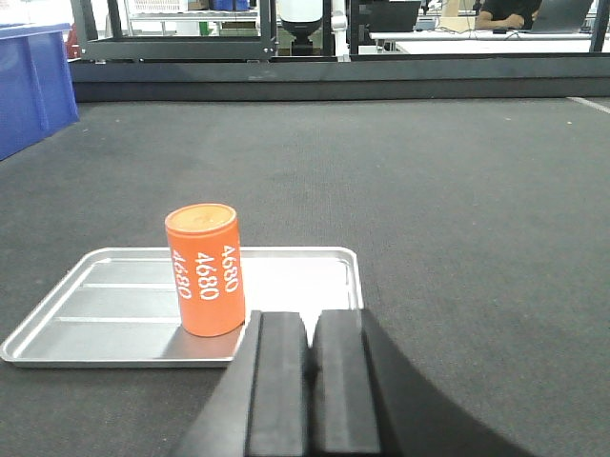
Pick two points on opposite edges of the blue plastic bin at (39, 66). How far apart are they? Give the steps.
Physical size ≈ 17.5 cm
Edge pixels: (39, 26), (39, 140)
Apparent size = 140 - 26 = 114 px
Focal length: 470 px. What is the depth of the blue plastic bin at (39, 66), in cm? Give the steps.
Depth = focal length * physical size / apparent size = 470 * 17.5 / 114 = 72.1 cm
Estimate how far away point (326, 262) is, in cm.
41.0
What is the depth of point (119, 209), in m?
0.523
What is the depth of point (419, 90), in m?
0.991
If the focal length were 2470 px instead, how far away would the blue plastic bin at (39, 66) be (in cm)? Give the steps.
Depth = focal length * physical size / apparent size = 2470 * 17.5 / 114 = 379.2 cm
